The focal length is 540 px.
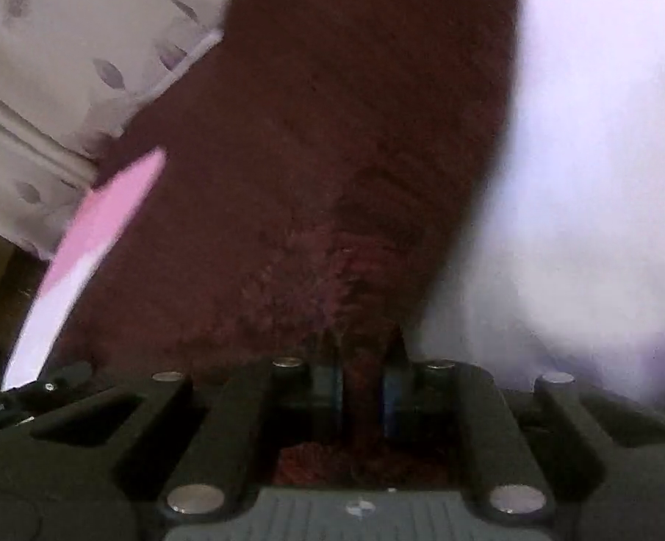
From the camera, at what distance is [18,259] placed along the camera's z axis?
4.126 ft

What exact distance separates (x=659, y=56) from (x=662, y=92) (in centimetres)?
2.0

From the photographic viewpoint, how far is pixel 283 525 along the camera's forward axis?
56mm

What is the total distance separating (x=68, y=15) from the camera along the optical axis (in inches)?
30.22

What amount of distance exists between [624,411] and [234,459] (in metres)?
0.059

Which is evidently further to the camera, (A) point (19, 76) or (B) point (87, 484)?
(A) point (19, 76)

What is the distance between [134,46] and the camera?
0.816 meters

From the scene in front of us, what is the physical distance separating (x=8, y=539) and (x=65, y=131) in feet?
3.555

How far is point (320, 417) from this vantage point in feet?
0.310

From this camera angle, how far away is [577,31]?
0.721ft

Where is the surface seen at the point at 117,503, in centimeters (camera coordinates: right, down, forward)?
(-2.5, 2.7, 5.6)

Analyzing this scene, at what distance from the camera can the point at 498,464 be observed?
0.210 feet

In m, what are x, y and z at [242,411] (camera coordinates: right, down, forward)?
(-0.013, 0.021, 0.080)

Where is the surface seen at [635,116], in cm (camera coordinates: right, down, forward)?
(11.8, -5.8, 18.3)

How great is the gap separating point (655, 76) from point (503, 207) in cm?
8.4

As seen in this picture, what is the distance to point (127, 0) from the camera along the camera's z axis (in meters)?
0.739

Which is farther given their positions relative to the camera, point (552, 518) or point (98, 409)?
point (98, 409)

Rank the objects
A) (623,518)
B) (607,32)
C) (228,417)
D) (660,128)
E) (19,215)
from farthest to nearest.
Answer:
(19,215) > (607,32) > (660,128) > (228,417) > (623,518)

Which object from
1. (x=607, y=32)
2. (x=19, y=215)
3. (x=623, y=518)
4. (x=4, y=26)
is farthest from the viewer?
(x=19, y=215)

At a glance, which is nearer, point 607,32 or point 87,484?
point 87,484

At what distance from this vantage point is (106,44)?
816 mm

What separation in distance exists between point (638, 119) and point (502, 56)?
84mm

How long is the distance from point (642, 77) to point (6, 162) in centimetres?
124.8
